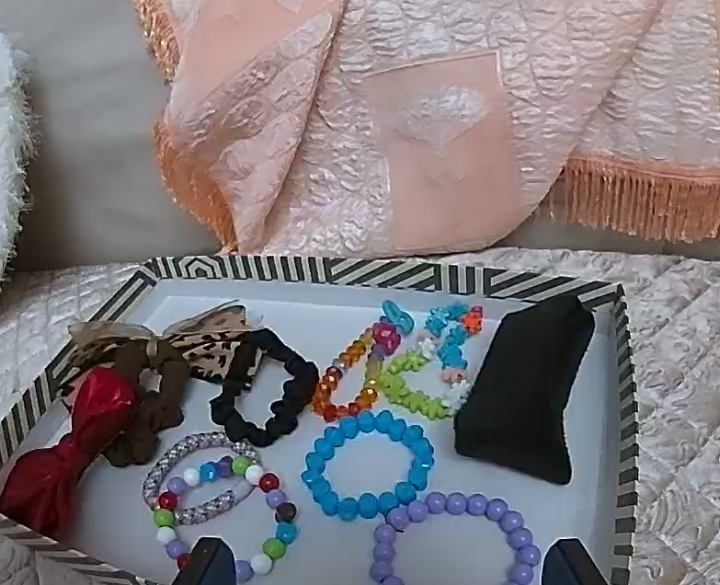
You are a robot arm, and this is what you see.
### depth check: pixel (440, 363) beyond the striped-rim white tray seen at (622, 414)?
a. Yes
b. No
a. Yes

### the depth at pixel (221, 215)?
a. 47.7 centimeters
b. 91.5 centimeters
a. 47.7 centimeters

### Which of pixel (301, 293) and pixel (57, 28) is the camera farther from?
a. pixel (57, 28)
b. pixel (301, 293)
a. pixel (57, 28)

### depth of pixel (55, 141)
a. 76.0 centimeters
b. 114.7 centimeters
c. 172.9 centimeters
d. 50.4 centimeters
d. 50.4 centimeters

